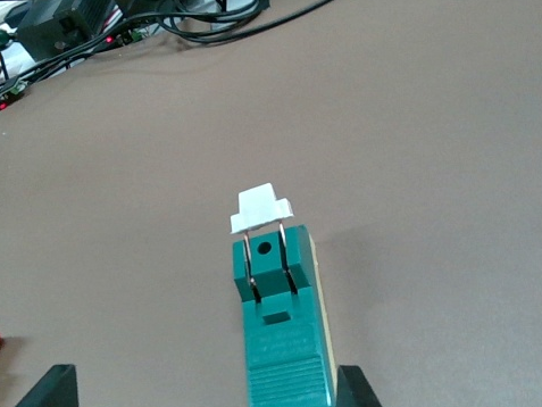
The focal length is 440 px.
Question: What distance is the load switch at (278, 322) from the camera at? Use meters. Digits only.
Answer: 0.238

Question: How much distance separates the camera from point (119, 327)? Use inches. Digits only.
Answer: 12.3

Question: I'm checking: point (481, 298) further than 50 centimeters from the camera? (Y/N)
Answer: N

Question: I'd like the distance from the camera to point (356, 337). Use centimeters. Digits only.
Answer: 25.2

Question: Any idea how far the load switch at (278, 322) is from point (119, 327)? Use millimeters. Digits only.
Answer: 139

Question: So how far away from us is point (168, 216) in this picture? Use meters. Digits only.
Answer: 0.371

